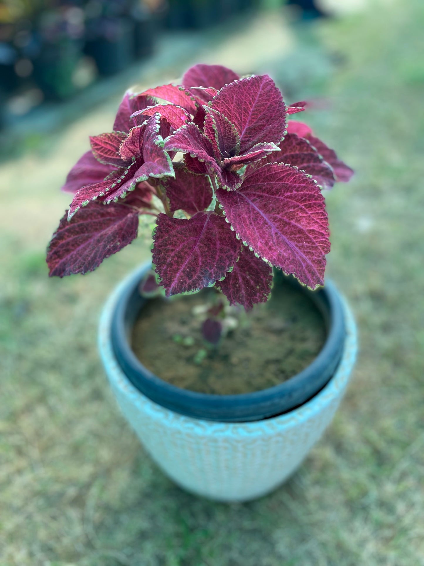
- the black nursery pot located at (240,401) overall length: 8.8 inches
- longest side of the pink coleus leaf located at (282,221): 4.4 inches
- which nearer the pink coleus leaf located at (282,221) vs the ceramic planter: the pink coleus leaf
